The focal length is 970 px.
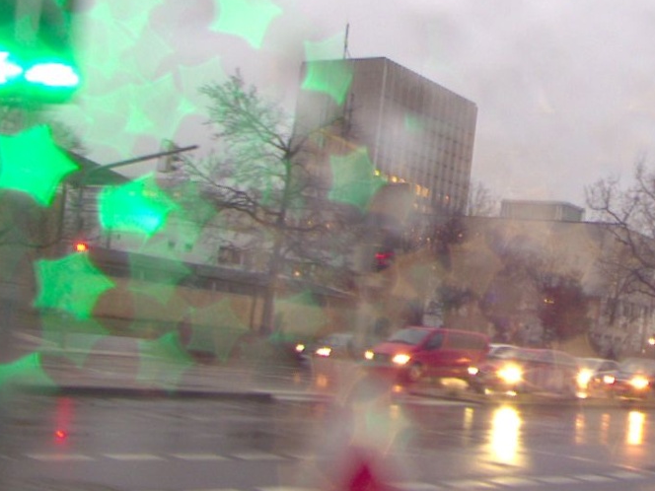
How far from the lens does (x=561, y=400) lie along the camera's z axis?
82.4ft

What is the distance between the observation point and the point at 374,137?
4993 centimetres

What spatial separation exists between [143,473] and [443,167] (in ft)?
18.0

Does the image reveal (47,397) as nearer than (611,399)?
Yes

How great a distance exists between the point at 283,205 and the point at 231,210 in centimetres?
268

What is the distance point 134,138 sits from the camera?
6474 mm

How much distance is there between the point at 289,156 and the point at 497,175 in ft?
157

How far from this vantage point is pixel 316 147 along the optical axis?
2009 inches

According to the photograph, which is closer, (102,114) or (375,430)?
(375,430)

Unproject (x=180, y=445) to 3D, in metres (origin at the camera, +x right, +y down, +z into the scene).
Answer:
(-1.56, 2.08, 10.74)

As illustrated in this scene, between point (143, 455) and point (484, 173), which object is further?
point (143, 455)

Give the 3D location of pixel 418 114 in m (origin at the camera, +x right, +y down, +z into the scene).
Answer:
(0.36, -0.47, 3.75)

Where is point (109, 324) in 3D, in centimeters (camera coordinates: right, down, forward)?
(-970, 358, 4676)

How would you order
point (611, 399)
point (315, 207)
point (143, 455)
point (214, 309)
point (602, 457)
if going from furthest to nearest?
1. point (214, 309)
2. point (315, 207)
3. point (611, 399)
4. point (602, 457)
5. point (143, 455)

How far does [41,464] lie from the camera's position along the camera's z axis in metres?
8.57

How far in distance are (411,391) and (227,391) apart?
1444 cm

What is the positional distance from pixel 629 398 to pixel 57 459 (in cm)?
2198

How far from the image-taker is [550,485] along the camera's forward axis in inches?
393

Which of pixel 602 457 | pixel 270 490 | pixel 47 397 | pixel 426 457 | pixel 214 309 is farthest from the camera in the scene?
pixel 214 309

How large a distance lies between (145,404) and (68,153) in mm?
10225

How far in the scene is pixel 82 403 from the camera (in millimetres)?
15594

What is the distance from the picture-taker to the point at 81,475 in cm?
814

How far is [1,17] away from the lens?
6.09 m
